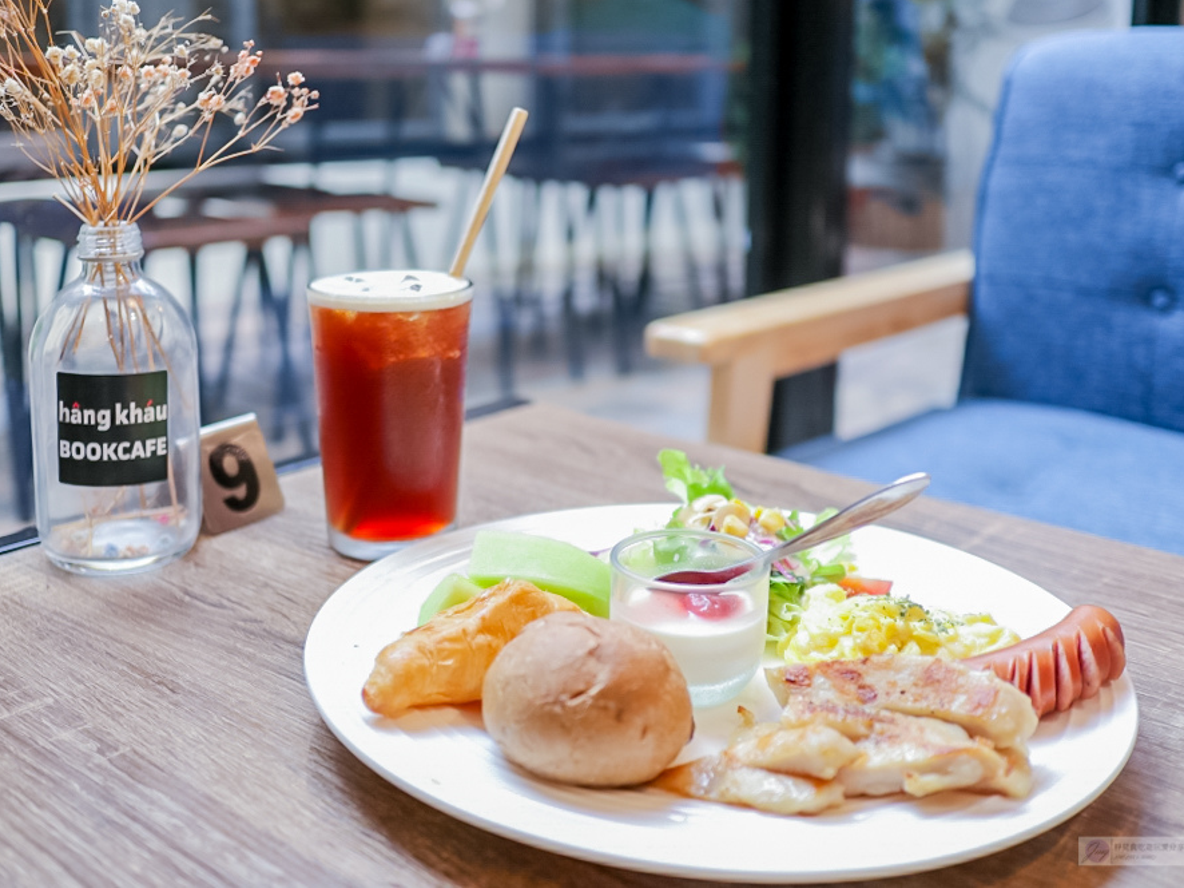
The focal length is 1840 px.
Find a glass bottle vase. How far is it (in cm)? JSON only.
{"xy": [114, 416], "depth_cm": 78.3}
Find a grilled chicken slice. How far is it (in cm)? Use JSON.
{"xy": [910, 693], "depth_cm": 63.2}
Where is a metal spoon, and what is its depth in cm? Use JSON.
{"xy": [813, 534], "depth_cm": 70.2}
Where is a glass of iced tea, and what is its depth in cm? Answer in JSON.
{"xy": [389, 405], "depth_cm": 81.0}
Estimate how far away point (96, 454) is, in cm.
78.4
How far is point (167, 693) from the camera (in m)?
0.700
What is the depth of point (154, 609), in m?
0.772
